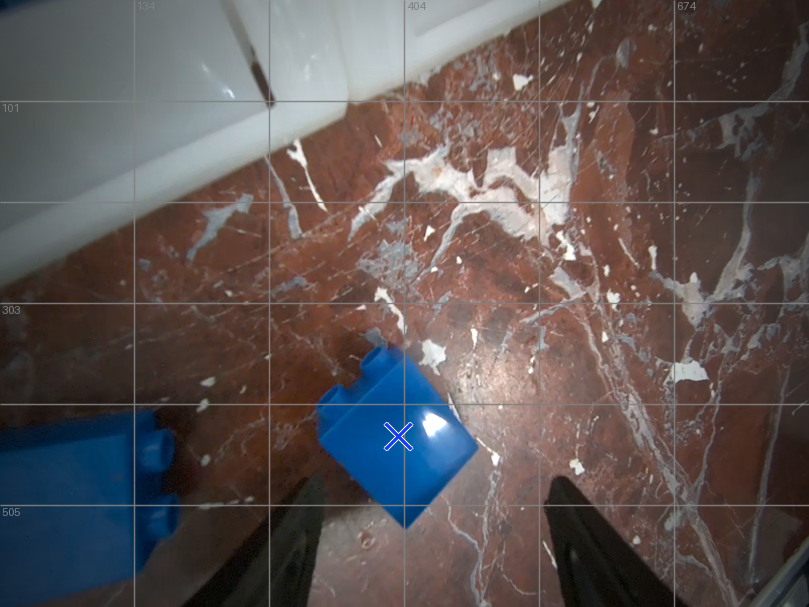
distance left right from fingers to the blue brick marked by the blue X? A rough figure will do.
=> left 1 centimetre
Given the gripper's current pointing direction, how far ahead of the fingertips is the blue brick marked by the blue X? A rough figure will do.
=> 1 centimetre
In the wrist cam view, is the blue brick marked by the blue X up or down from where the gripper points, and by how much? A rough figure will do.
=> up 1 centimetre
